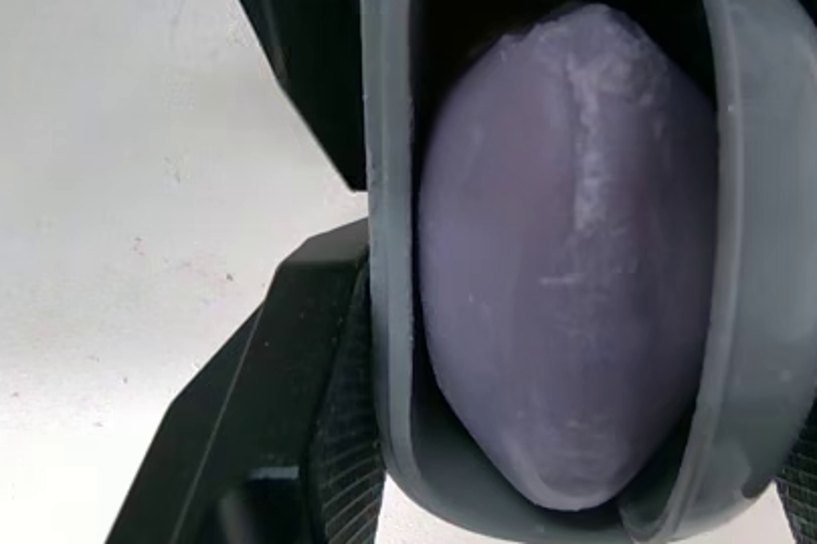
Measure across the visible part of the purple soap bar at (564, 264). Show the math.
True size ≈ 4.1 cm
Edges: (558, 508), (572, 11)
Size in the image = √((572 - 558)² + (508 - 11)²) = 497 px
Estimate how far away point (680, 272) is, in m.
0.058
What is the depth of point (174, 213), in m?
0.129
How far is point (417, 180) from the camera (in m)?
0.069
